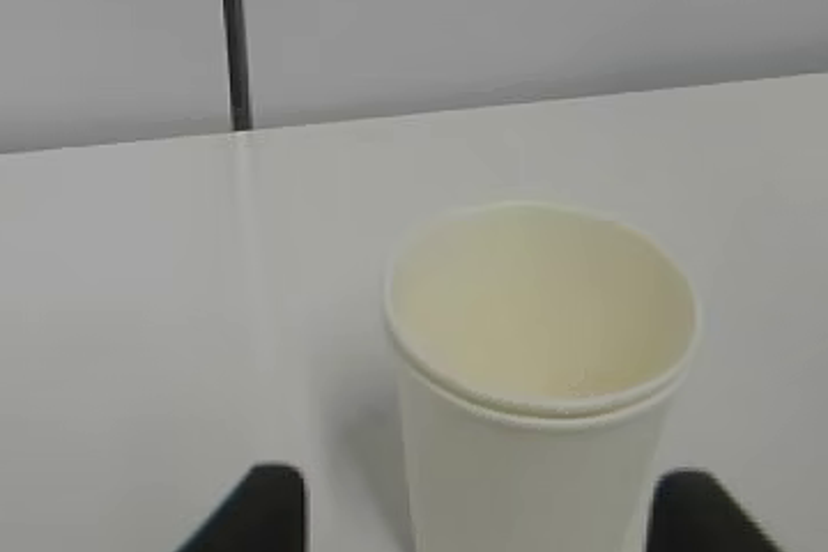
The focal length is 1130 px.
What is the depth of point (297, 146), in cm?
46.6
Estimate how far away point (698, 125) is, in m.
0.497
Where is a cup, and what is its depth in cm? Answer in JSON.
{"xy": [541, 320], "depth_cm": 29.2}
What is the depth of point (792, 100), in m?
0.521
